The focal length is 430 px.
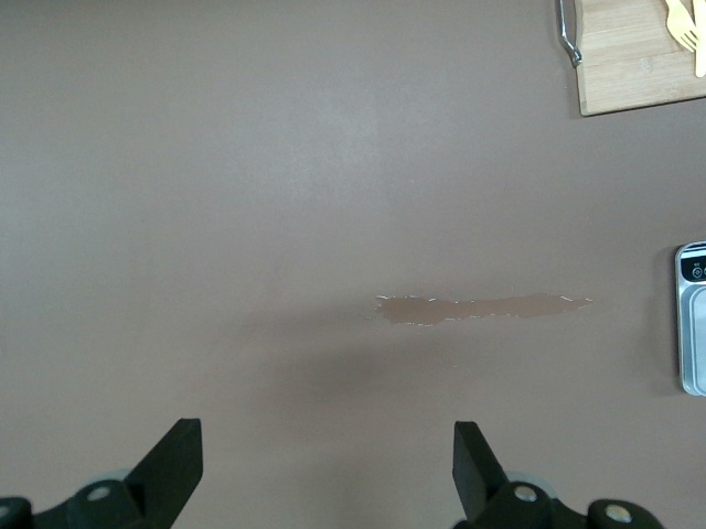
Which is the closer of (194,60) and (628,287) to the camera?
(194,60)

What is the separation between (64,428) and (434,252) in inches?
22.20

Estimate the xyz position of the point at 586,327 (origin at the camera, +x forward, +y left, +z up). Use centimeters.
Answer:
(56.3, -30.4, -7.8)

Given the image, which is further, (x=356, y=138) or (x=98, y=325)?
(x=98, y=325)

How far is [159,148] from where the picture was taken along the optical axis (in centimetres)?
53.5

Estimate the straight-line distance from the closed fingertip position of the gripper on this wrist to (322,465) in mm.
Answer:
481

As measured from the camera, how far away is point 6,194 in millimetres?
546

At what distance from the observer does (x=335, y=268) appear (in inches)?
21.85

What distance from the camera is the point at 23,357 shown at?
577 mm

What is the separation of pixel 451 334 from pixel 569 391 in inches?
7.15

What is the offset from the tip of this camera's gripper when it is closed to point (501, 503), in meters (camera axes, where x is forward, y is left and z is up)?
(-0.063, -0.045, 0.006)

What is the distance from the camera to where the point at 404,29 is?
1.682 feet

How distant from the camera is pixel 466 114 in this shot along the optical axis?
1.726 ft

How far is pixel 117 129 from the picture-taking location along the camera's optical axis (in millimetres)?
533

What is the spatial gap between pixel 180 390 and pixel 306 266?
0.246 metres

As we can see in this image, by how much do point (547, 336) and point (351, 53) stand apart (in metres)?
0.440

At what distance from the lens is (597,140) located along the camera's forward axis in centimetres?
52.9

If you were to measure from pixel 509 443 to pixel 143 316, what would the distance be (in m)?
0.525

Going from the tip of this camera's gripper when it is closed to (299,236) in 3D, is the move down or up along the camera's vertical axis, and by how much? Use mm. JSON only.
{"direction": "up", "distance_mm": 105}

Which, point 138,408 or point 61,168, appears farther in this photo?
point 138,408

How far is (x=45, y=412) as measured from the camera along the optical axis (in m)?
0.588

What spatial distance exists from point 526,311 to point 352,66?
1.252ft

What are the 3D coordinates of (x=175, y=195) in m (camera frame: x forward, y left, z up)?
(0.544, 0.230, 0.094)

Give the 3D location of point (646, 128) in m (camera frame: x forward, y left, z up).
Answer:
(0.526, -0.361, 0.175)

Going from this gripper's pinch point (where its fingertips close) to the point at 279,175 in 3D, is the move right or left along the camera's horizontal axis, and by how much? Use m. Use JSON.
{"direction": "left", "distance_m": 0.086}
